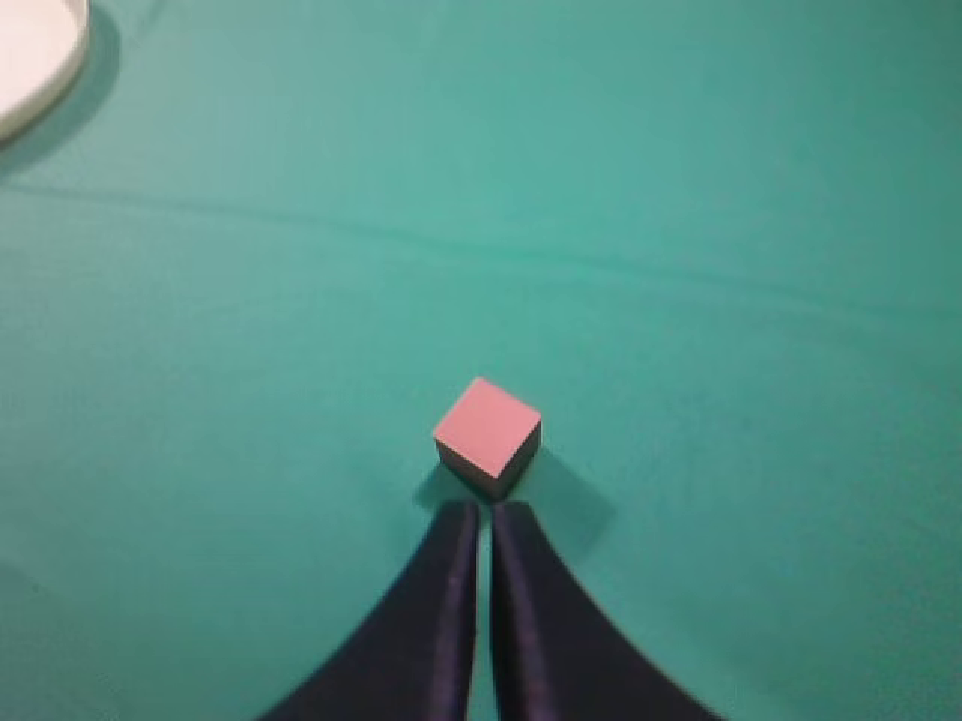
lateral gap from the fingertips to the pink cube @ <489, 434> - 0.7 centimeters right
the pink cube @ <489, 434> forward separation from the fingertips along the gripper's pointing direction - 13.8 centimeters
